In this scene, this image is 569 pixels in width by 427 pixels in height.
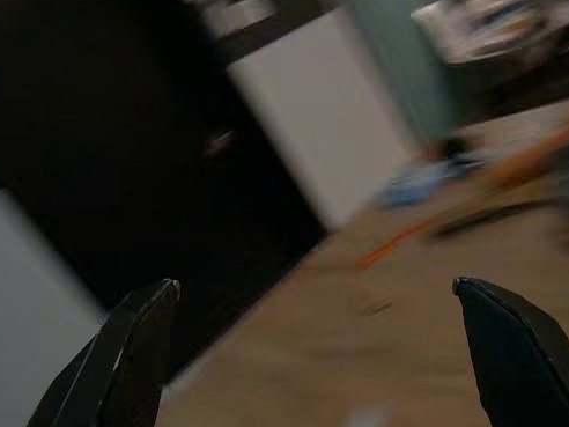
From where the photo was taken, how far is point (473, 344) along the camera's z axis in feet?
0.33

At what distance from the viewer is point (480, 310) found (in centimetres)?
9.6

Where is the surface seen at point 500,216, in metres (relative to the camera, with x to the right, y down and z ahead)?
(0.234, 0.004, 0.508)

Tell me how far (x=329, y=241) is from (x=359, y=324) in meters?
0.30

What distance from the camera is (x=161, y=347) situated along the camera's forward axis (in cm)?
9.5

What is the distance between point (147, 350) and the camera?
0.286 ft

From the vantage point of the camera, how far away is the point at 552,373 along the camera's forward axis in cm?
7.2

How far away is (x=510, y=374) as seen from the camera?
3.25 inches

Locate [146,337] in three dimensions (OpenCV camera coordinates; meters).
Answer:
(-0.026, 0.023, 0.087)

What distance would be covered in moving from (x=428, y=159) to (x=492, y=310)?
78.7cm

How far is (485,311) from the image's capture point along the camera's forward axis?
9.4cm

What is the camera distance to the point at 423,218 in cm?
61.9

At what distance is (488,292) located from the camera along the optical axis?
0.10 metres

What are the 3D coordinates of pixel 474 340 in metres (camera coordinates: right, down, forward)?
(0.041, 0.027, 0.100)
